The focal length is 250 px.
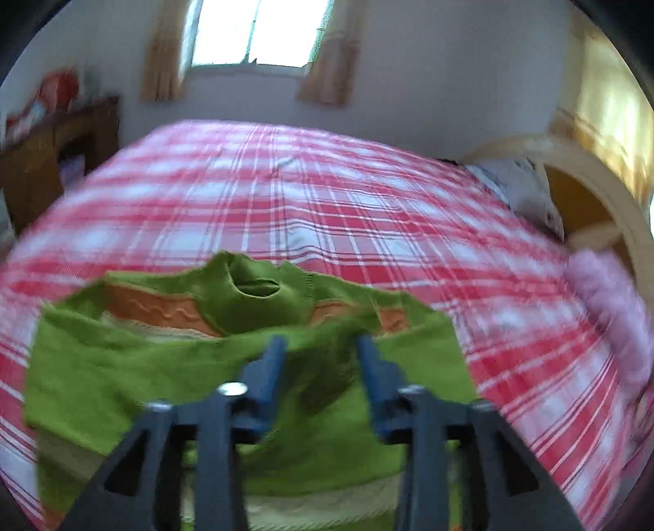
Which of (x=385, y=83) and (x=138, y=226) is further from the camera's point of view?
(x=385, y=83)

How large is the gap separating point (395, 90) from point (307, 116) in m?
0.705

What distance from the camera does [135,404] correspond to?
131 mm

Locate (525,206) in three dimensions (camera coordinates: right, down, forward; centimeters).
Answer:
(84.3, -29.3, 73.0)

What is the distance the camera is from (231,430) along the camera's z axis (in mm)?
62

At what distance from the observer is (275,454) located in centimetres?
13.9

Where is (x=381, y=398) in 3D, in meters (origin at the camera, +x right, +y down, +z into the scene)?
(0.021, 0.040, 0.075)

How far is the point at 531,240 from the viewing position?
0.581m

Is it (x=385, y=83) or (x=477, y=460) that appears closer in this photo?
(x=477, y=460)

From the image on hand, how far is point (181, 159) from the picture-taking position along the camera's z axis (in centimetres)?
49.0

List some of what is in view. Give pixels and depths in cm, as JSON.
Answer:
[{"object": "collar", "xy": [254, 286], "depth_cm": 23.3}, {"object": "plaid bed", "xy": [327, 196], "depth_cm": 44.3}]

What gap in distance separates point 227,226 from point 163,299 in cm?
14.6

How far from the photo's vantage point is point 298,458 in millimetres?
140

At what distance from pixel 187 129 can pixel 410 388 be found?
1058 mm

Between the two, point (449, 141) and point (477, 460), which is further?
point (449, 141)

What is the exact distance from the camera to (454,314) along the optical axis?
27.8 cm

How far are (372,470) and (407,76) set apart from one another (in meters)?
2.134

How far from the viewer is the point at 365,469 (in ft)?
0.467
